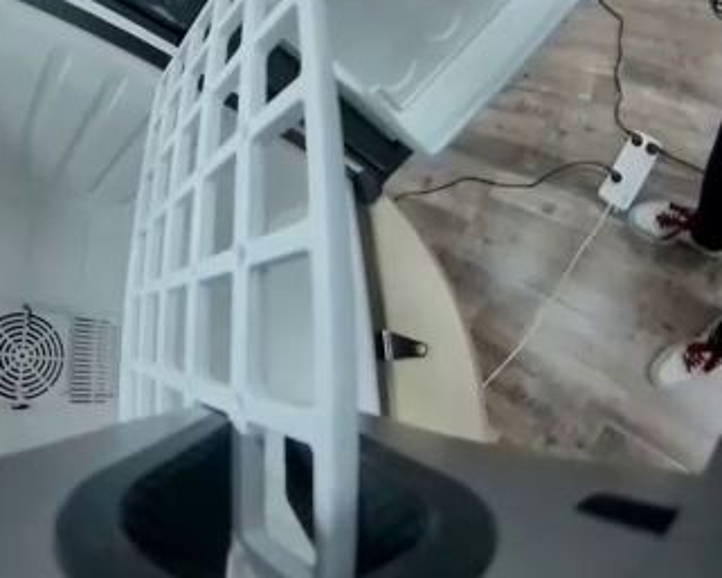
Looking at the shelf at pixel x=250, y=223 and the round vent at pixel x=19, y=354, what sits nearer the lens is the shelf.
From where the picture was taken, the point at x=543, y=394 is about 95.4 centimetres away.
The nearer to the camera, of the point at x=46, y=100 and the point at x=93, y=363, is the point at x=46, y=100.
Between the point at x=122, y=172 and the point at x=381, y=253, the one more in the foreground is the point at x=122, y=172.
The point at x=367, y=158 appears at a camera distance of 33.7 centimetres.
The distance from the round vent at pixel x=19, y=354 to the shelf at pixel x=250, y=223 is 30.1 centimetres.
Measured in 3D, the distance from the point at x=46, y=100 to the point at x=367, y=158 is 29.4 centimetres.
